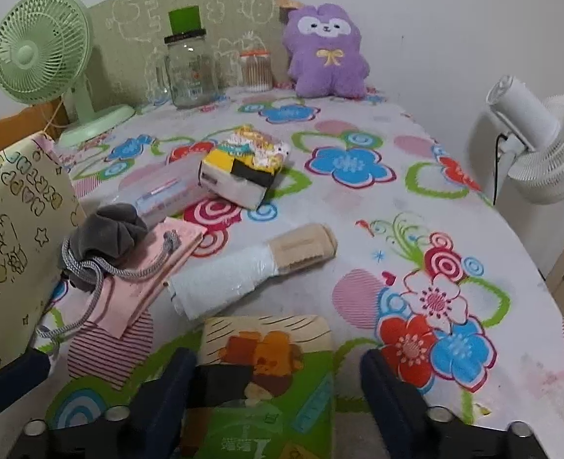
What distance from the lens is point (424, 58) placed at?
0.53 metres

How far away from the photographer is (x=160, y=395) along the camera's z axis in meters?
0.07

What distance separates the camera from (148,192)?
0.22 metres

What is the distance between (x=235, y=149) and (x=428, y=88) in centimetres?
57.3

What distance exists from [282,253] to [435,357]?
0.305 ft

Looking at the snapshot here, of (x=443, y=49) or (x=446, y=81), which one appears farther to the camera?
(x=446, y=81)

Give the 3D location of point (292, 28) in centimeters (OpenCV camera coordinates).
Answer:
(2.0, -36.2, 45.2)

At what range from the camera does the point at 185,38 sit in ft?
1.32

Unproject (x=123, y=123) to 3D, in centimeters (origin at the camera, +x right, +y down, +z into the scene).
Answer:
(-29.1, -20.9, 48.6)

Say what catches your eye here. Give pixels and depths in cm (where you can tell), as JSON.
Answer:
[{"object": "purple plush toy", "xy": [326, 51], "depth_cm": 43.1}, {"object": "green fan", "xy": [41, 51]}, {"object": "yellow tissue pack", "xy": [244, 169], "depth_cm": 21.0}, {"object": "flower-print cloth", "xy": [451, 244], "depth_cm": 18.0}, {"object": "white fan", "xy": [544, 142]}, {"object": "white rolled cloth", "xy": [227, 281], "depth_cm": 14.4}]

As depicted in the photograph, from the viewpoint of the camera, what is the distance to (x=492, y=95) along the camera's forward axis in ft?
1.54

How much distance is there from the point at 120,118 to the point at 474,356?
2.037 ft

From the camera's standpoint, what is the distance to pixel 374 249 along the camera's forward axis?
17.9cm

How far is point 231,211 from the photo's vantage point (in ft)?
0.72

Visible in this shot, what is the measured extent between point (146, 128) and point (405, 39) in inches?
21.09

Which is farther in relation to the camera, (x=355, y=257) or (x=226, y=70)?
(x=226, y=70)

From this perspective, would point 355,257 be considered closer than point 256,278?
No

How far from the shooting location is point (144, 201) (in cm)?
21.3
